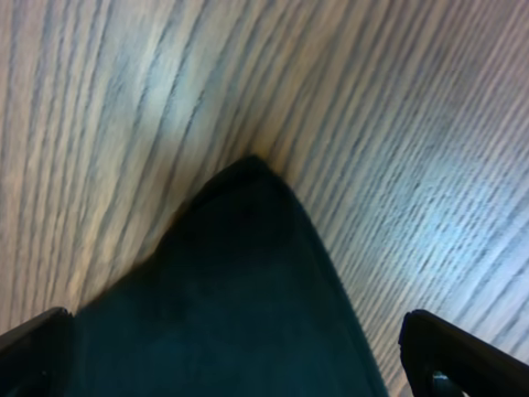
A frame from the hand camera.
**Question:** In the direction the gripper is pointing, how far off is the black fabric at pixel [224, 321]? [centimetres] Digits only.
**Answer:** 5.7

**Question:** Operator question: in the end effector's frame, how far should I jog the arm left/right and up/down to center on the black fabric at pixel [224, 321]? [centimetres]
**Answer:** 0.6 to the left; 5.2 down

